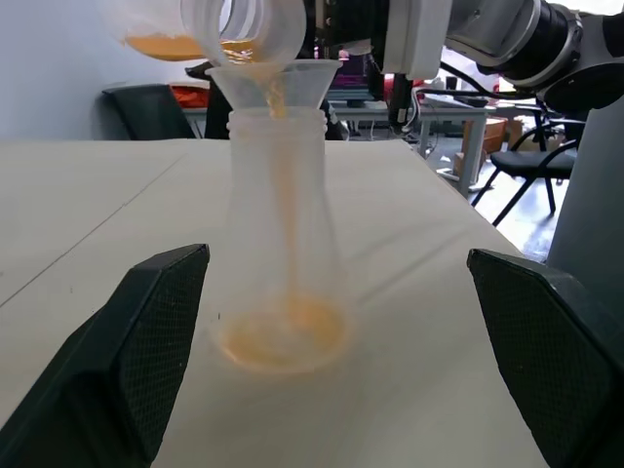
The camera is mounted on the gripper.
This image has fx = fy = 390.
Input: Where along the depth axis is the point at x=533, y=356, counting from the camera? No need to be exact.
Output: 7 centimeters
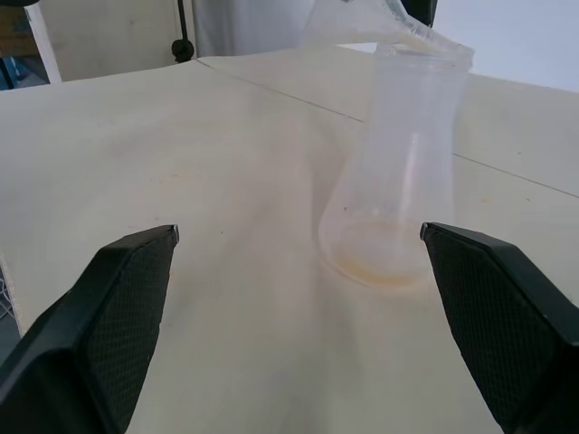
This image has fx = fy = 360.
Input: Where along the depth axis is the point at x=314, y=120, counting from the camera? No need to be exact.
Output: 45 centimeters
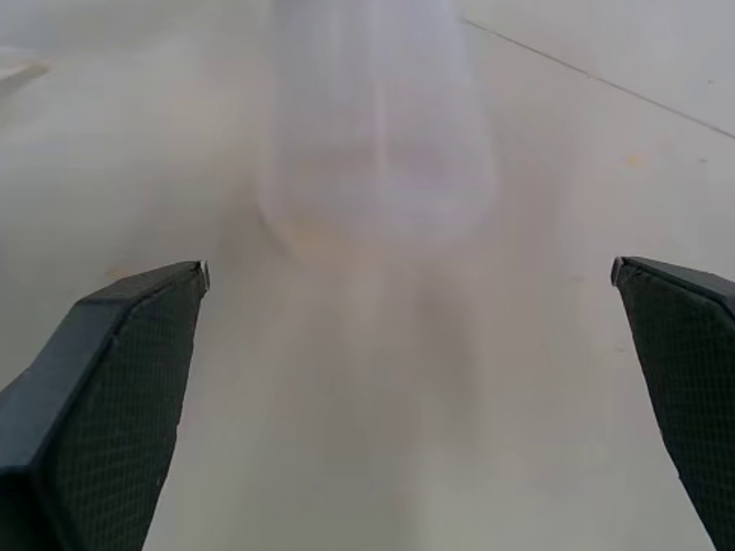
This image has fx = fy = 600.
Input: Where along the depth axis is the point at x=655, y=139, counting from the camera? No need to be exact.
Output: 34 centimeters
